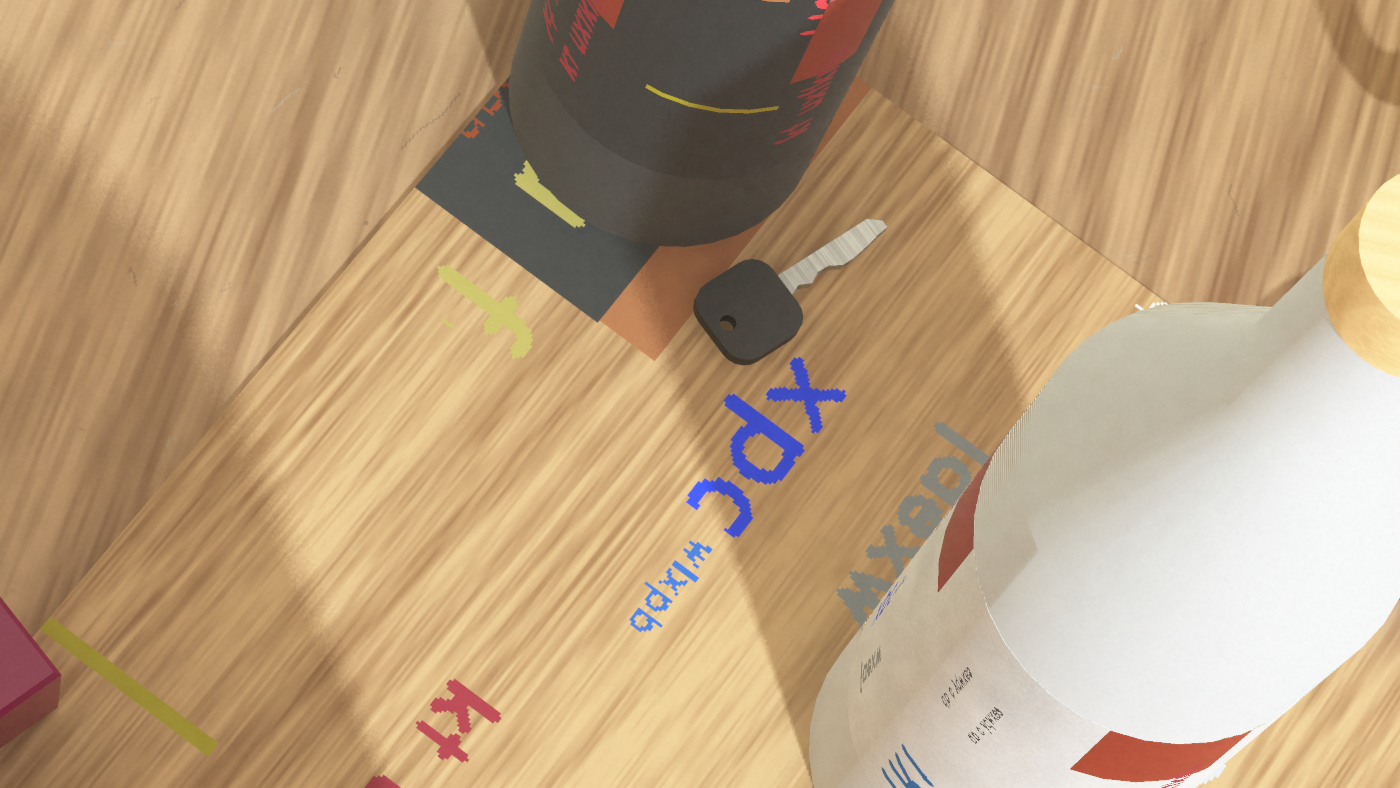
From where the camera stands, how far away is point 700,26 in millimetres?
800

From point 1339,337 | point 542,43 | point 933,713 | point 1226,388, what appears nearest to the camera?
point 1339,337

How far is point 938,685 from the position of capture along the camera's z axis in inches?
30.08

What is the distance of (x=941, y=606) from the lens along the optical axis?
2.469 feet

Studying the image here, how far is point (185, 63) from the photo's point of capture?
900 millimetres

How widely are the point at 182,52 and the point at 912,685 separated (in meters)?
0.249

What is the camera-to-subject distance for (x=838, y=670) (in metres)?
0.850

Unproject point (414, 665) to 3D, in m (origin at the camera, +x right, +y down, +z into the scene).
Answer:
(-0.064, 0.061, 0.857)

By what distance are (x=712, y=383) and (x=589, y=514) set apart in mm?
45

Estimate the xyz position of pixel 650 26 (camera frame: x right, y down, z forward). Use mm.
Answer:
(-11, -78, 809)

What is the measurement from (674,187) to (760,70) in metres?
0.065

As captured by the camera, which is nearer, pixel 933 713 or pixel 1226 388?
pixel 1226 388

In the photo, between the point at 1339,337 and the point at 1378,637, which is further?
the point at 1378,637

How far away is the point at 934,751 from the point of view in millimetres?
782

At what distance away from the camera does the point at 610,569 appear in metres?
0.873

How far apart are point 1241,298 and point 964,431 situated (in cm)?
8.2

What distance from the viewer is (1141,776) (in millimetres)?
744
